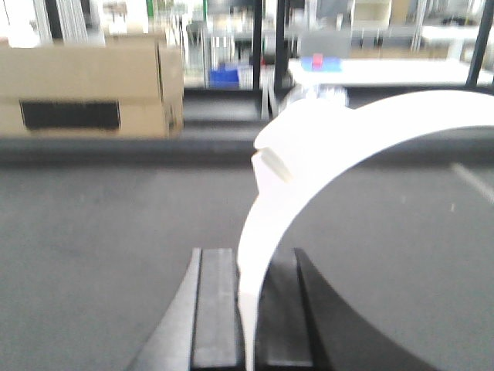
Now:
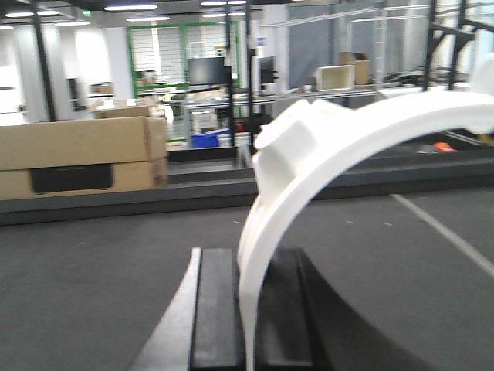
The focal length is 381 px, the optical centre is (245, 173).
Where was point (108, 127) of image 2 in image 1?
[114, 59]
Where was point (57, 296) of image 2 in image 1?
[48, 268]
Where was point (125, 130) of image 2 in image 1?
[135, 63]
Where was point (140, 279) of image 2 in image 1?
[146, 253]
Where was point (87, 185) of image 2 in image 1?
[90, 127]
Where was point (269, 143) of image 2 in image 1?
moved
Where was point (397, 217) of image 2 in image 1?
[456, 196]
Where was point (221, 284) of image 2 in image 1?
moved
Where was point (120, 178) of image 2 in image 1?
[128, 119]
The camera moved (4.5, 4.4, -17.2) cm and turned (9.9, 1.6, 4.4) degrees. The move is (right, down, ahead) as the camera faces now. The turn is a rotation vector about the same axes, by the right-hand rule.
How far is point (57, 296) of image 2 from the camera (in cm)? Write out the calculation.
In image 1: (48, 268)
Lens distortion: small
With the camera's turn undone = (48, 268) rotated by (-9.9, -1.6, -4.4) degrees = (32, 361)
Parallax in y = 361 - 296 = 65 px
Pixels from centre = 361 - 173 = 188 px
Depth = (focal length * move down - pixels from centre * move ahead) / parallax = (381 * 4.4 - 188 * (-17.2)) / 65 = (1676.4 - (-3233.6)) / 65 = 4910 / 65 = 75.5 cm
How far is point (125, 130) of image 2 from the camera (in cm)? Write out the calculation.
In image 1: (135, 63)
Lens distortion: small
With the camera's turn undone = (135, 63) rotated by (-9.9, -1.6, -4.4) degrees = (122, 140)
Parallax in y = 140 - 130 = 10 px
Pixels from centre = 140 - 173 = -33 px
Depth = (focal length * move down - pixels from centre * move ahead) / parallax = (381 * 4.4 - (-33) * (-17.2)) / 10 = (1676.4 - 567.6) / 10 = 1108.8 / 10 = 110.9 cm
